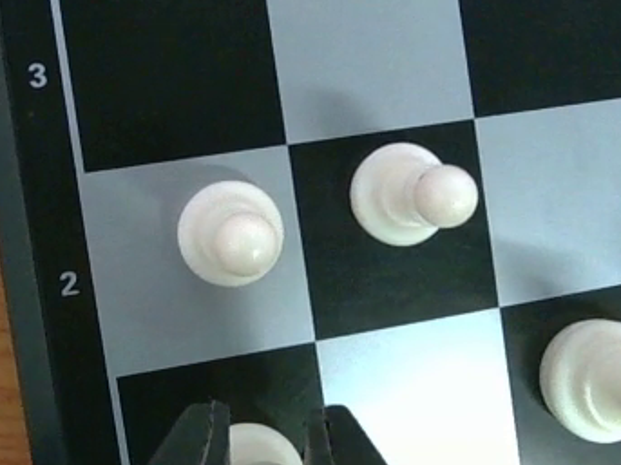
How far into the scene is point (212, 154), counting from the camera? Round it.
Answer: 11 centimetres.
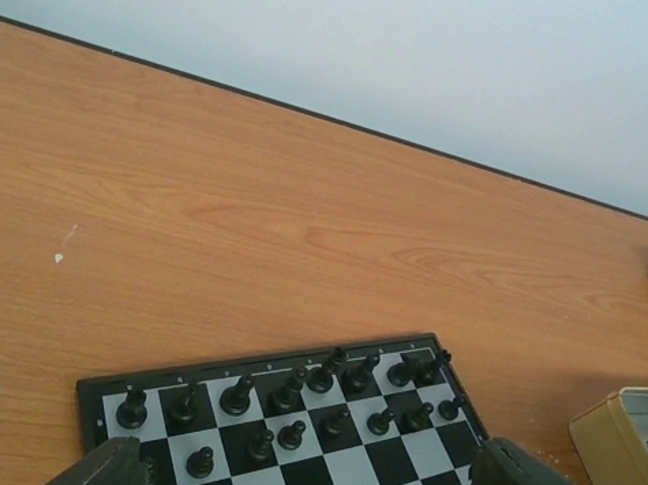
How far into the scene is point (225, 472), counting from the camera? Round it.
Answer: 30 centimetres.
